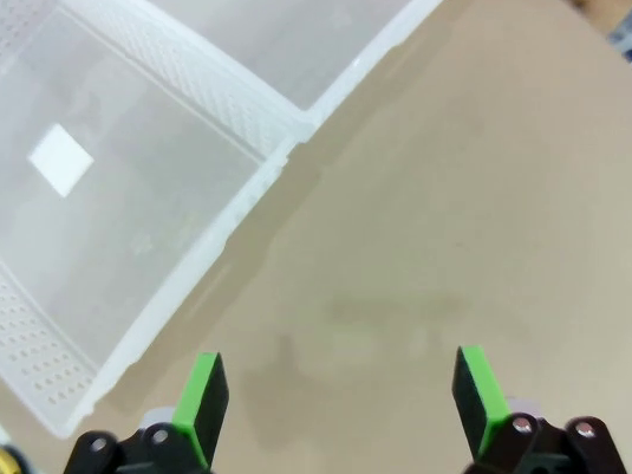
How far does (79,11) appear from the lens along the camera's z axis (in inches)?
10.86

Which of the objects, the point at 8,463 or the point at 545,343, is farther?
the point at 8,463

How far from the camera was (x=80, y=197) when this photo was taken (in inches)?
10.72

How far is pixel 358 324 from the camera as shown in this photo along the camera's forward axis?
272 mm

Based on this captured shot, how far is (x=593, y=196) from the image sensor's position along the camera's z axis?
28.5 centimetres

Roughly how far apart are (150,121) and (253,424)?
21.9 centimetres

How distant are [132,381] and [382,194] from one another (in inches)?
8.33

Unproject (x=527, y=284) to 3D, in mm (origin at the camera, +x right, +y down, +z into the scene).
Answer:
(149, 33, 277)

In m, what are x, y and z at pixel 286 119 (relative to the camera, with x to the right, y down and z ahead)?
(-0.015, -0.059, 0.210)

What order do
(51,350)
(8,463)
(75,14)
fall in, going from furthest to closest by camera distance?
1. (8,463)
2. (75,14)
3. (51,350)

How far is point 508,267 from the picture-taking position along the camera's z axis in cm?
27.8

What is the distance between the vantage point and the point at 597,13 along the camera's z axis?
1.320 ft

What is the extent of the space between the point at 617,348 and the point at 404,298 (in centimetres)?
18.7

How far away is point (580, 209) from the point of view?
0.930ft

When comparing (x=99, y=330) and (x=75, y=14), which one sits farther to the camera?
(x=75, y=14)

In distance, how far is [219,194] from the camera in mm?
276

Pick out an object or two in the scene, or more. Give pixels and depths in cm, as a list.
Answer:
- baskets (175,284): 19.7 cm

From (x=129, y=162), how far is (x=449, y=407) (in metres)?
0.277
